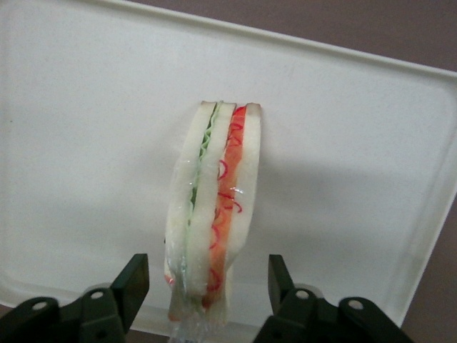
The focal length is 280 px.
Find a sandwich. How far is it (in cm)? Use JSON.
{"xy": [214, 207], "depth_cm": 14.7}
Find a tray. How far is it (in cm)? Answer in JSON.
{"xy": [86, 142], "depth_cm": 22.2}
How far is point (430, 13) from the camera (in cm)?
19.6
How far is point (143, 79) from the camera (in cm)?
21.0
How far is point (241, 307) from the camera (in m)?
0.255
